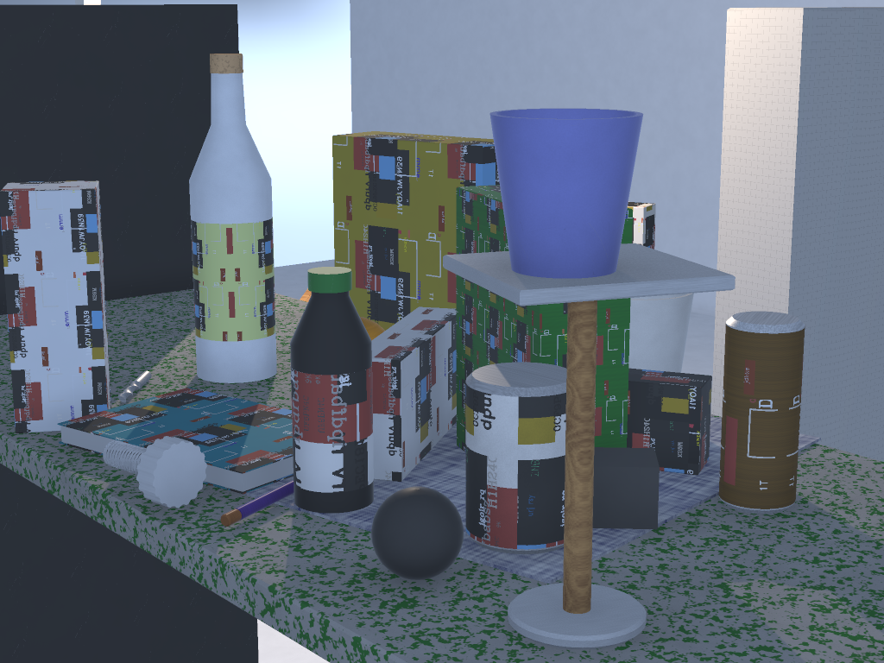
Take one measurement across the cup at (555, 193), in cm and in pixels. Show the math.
Physical size ≈ 6.6 cm
Edges: (501, 193), (628, 193)
Apparent size = 628 − 501 = 127 px
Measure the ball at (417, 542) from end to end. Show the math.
Physical size ≈ 5.6 cm
Edges: (417, 486), (417, 579)
Apparent size = 579 − 486 = 93 px
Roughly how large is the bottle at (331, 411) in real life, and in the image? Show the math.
Physical size ≈ 17.0 cm
Edges: (329, 267), (334, 512)
Apparent size = √((334 − 329)² + (512 − 267)²) = 245 px
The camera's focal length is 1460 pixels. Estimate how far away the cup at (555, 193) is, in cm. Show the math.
Depth = focal length × physical size / apparent size = 1460 × 6.6 / 127 = 75.9 cm
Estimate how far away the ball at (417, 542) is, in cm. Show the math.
Depth = focal length × physical size / apparent size = 1460 × 5.6 / 93 = 87.9 cm
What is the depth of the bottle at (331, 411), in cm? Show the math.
Depth = focal length × physical size / apparent size = 1460 × 17.0 / 245 = 101.3 cm
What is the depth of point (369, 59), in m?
6.636
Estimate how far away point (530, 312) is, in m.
0.997
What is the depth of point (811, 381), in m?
2.701
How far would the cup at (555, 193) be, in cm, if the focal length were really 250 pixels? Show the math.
Depth = focal length × physical size / apparent size = 250 × 6.6 / 127 = 13.0 cm
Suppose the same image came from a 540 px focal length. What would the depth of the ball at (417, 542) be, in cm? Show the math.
Depth = focal length × physical size / apparent size = 540 × 5.6 / 93 = 32.5 cm
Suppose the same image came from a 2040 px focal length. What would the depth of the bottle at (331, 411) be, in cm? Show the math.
Depth = focal length × physical size / apparent size = 2040 × 17.0 / 245 = 141.6 cm
